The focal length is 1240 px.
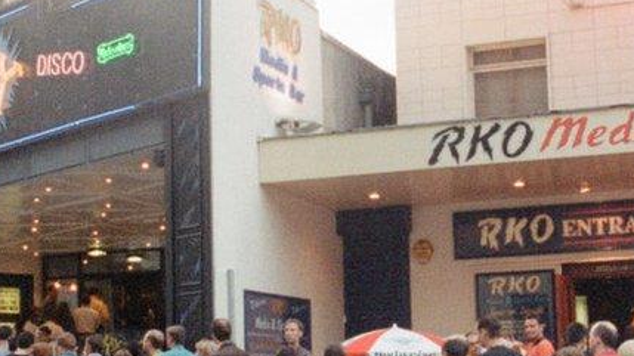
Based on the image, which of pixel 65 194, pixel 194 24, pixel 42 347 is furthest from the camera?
pixel 65 194

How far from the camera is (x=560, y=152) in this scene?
654 inches

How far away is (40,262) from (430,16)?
14.5 metres

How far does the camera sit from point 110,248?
2923cm

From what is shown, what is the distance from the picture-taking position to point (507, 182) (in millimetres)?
18466

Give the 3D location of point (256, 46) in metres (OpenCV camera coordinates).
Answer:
(-0.87, -1.90, 18.07)

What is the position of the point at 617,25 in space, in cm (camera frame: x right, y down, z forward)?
(471, -239, 1934)

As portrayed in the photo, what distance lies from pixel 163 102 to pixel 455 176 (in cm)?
430

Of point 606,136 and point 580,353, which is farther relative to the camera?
point 606,136

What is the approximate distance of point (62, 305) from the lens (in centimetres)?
2674

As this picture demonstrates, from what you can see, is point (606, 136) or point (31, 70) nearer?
point (606, 136)

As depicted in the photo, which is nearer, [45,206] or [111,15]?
[111,15]

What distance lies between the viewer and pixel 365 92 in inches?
869

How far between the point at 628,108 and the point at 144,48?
6860 millimetres

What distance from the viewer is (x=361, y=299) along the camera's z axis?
20701 millimetres

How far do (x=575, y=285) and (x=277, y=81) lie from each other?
586 centimetres

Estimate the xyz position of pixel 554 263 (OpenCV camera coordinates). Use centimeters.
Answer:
(382, 137, 1972)

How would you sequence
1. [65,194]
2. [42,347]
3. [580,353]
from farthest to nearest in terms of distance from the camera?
[65,194]
[42,347]
[580,353]

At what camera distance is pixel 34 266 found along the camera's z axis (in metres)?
31.0

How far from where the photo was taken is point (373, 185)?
18576mm

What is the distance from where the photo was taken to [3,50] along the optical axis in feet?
68.0

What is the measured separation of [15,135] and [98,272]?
9.87 m

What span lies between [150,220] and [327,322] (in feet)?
20.5
